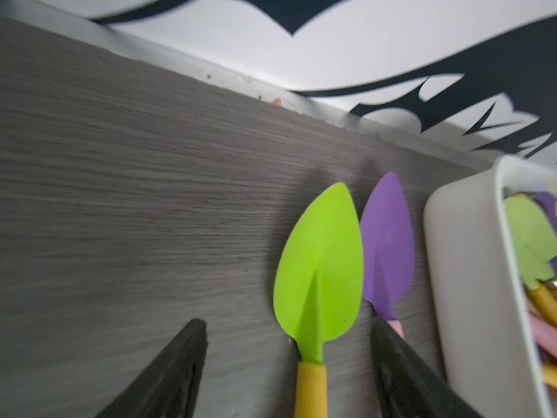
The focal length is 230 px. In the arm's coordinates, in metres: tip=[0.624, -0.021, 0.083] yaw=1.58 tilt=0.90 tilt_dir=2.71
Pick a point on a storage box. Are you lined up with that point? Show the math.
Storage box: pixel (490, 356)
Spot straight below the gripper: (243, 318)
Error right in the image: about 0.183 m
Error up in the image: about -0.032 m
Image right, in the arm's axes = (cos(yaw), sin(yaw)) = (cos(1.58), sin(1.58)) = (-0.009, 1.000)
Image up, in the arm's axes = (-sin(yaw), cos(yaw)) = (-1.000, -0.009)
Move = error right * image right + error up * image up = 0.183 * (-0.009, 1.000) + (-0.032) * (-1.000, -0.009) = (0.030, 0.183) m
Goal = tip + move = (0.624, -0.021) + (0.030, 0.183) = (0.654, 0.162) m
Length of the move = sqrt(0.030^2 + 0.183^2) = 0.185 m
Lined up (within 0.02 m)? 0.185 >= 0.02, so no
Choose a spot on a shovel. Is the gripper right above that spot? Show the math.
Shovel: pixel (319, 273)
Spot straight below the gripper: (243, 318)
Error right in the image: about 0.052 m
Error up in the image: about 0.025 m
Image right, in the arm's axes = (cos(yaw), sin(yaw)) = (cos(1.58), sin(1.58)) = (-0.009, 1.000)
Image up, in the arm's axes = (-sin(yaw), cos(yaw)) = (-1.000, -0.009)
Move = error right * image right + error up * image up = 0.052 * (-0.009, 1.000) + 0.025 * (-1.000, -0.009) = (-0.025, 0.052) m
Goal = tip + move = (0.624, -0.021) + (-0.025, 0.052) = (0.599, 0.031) m
Length of the move = sqrt((-0.025)^2 + 0.052^2) = 0.058 m
Lined up (within 0.02 m)? 0.058 >= 0.02, so no
